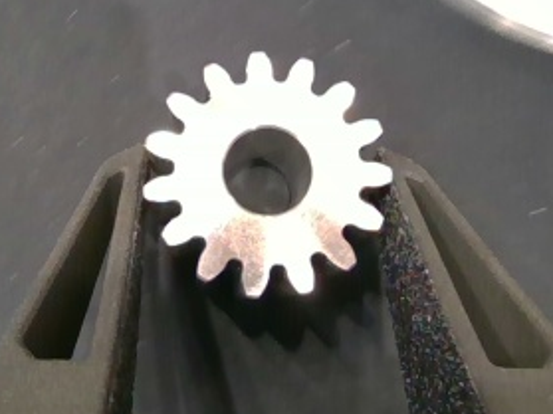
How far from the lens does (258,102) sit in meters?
0.113

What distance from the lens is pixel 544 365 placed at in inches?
3.24

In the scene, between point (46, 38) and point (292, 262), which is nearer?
point (292, 262)

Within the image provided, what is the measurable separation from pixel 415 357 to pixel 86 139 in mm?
77

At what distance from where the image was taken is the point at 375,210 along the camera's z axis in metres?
0.110

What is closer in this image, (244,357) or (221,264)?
(221,264)

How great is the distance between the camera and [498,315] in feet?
0.301

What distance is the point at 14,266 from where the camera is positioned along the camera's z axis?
0.126 metres

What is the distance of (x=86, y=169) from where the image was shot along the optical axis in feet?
0.428

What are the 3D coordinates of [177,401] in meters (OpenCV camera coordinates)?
(-0.020, 0.039, 0.127)

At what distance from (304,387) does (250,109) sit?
0.057 metres

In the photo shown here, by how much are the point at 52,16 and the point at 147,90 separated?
0.088ft

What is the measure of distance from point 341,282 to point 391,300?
1.8 cm

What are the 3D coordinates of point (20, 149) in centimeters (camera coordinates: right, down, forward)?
(-5.4, -1.2, 12.9)

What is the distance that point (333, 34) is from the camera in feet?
0.467

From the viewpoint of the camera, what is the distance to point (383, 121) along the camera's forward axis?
0.462 ft

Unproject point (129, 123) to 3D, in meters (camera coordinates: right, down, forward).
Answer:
(-0.031, -0.018, 0.133)

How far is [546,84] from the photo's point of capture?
0.484 feet

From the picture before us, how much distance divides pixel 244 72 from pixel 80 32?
0.037 m

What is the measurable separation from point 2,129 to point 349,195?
7.4cm

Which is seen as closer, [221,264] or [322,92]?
[221,264]
